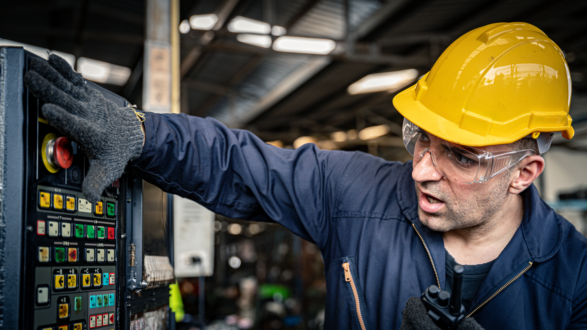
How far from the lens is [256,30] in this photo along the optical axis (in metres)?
4.92

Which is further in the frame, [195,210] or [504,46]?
[195,210]

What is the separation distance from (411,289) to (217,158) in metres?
0.69

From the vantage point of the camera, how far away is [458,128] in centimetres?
114

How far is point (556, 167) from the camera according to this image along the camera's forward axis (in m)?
11.8

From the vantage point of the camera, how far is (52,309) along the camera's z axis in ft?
2.31

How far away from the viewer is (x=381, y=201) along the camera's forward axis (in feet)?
4.39

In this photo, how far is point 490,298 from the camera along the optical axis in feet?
3.88

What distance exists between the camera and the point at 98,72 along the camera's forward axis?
21.0ft

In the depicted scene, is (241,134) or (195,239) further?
(195,239)

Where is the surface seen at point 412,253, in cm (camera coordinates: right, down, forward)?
(37, 27, 125)

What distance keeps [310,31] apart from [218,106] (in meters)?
3.22

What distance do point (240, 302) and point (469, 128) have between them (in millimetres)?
6329

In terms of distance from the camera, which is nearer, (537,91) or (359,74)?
(537,91)

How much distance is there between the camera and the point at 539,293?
1157mm

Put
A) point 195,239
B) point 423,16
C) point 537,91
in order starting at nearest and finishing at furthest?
point 537,91 < point 195,239 < point 423,16

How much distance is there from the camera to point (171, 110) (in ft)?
8.30

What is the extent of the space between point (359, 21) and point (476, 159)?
13.1 ft

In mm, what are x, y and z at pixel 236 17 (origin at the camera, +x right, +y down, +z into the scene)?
(-674, -1732, 4781)

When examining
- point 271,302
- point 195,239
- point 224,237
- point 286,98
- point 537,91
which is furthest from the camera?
point 224,237

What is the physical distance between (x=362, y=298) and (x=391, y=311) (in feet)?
0.31

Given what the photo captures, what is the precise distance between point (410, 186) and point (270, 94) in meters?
5.73

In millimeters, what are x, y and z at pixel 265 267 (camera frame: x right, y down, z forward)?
(-582, 2153, 8508)
